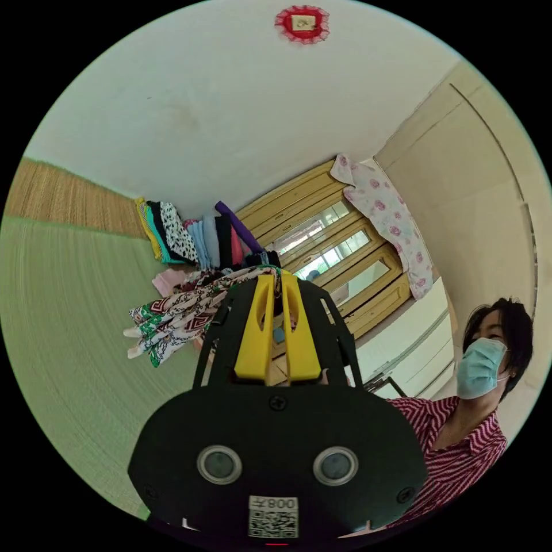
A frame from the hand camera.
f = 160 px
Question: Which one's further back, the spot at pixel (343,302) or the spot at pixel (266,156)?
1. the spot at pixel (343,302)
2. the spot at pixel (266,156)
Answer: 1. the spot at pixel (343,302)

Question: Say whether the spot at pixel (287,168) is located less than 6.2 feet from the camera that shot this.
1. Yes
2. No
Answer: 1. Yes

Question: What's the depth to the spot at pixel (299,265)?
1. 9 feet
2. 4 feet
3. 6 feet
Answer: 3. 6 feet

